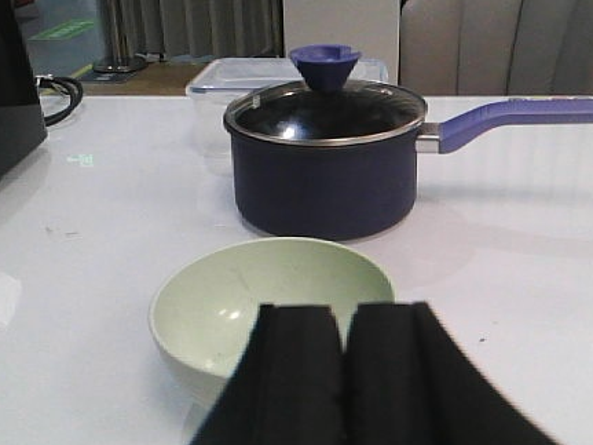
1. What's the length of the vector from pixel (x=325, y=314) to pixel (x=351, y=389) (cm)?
1.7
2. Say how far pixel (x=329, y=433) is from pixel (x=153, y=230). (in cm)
52.4
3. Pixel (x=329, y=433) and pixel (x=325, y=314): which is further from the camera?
pixel (x=325, y=314)
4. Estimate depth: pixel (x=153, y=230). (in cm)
59.1
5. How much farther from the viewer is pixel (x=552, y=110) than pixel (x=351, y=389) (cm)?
44.3
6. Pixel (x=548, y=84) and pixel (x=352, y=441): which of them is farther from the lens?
pixel (x=548, y=84)
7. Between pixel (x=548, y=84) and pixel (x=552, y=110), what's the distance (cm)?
108.3
